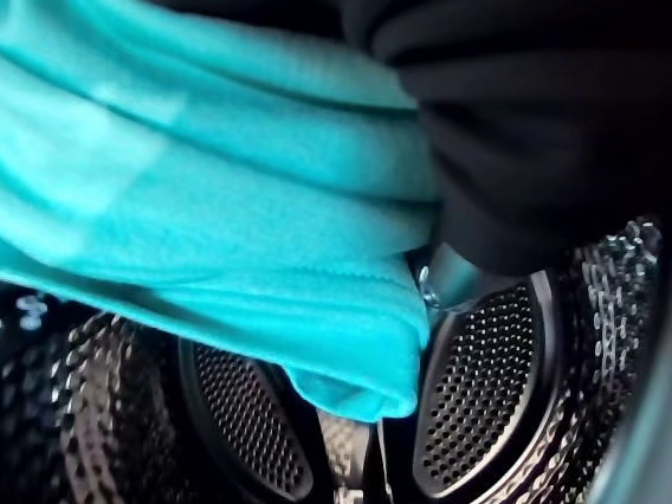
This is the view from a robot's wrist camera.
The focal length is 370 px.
Prompt: How far into the scene is the spot at [511, 126], counting from the camera? (in inches)
Response: 2.8 in

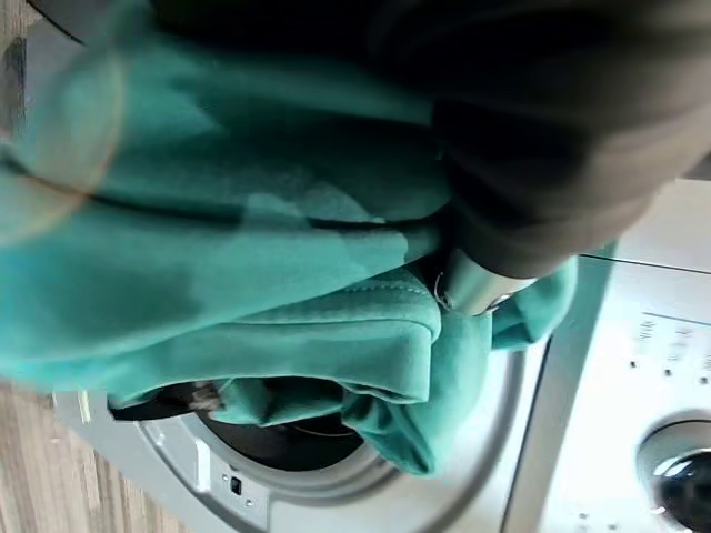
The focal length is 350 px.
Prompt: How far into the scene is the spot at [270, 237], counting from the camera? (in inches)
Response: 3.4 in

